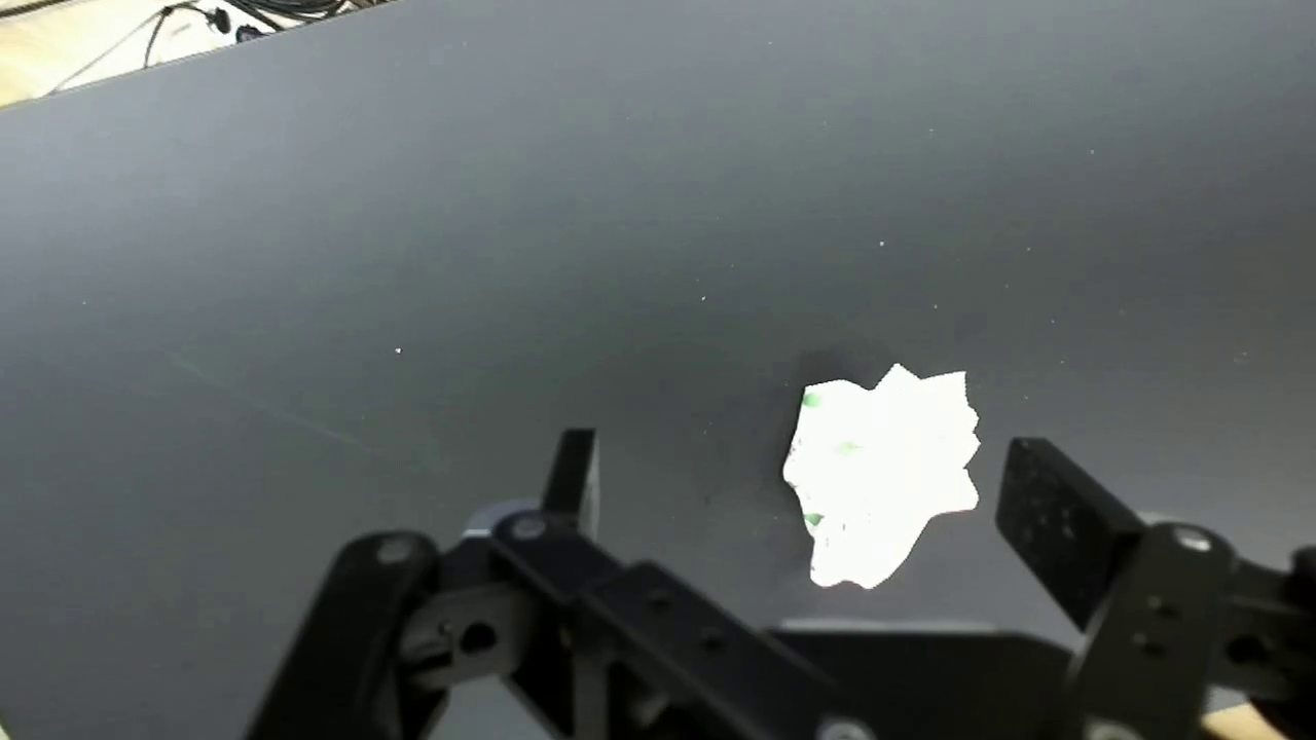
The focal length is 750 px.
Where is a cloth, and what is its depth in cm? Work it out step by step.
Pixel: (889, 472)
Endpoints: (798, 497), (976, 452)
Span in pixels = √((976 - 798)² + (497 - 452)²) = 184 px
Real span ≈ 13.6 cm
Depth = focal length × real span / span in pixels = 750 × 13.6 / 184 = 55.4 cm
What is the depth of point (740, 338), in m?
0.507
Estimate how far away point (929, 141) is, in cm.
47.4
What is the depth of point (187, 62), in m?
0.418
